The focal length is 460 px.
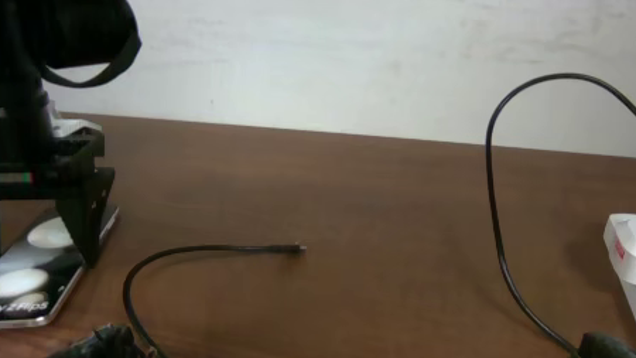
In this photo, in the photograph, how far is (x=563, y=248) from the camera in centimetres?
39.7

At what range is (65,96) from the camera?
759 mm

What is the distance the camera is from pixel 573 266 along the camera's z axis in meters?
0.374

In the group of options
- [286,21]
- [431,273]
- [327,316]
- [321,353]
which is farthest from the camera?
[286,21]

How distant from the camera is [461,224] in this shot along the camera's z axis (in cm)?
43.9

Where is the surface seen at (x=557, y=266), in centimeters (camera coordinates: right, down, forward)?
(20.6, 7.5, 37.5)

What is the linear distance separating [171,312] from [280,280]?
85 millimetres

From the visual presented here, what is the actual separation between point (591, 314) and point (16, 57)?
43.9 centimetres

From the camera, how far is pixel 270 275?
1.272 feet

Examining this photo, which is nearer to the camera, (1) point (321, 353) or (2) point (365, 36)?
(1) point (321, 353)

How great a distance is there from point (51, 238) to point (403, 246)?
1.029 ft

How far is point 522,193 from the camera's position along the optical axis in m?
0.486

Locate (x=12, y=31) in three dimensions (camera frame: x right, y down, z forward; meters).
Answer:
(-0.194, -0.094, 0.309)

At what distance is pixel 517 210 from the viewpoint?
0.457 meters

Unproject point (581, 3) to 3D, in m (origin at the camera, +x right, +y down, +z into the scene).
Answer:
(0.297, -0.198, 0.491)

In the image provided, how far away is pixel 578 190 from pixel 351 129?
11.84 inches

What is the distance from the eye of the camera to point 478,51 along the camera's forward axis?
54.7cm

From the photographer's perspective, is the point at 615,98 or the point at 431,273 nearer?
the point at 431,273

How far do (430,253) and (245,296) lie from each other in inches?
6.40

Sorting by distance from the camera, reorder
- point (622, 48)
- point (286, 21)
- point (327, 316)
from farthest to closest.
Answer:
point (286, 21), point (622, 48), point (327, 316)

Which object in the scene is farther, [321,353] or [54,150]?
[54,150]

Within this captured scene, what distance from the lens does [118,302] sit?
14.55 inches

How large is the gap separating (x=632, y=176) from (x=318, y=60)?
0.413 meters
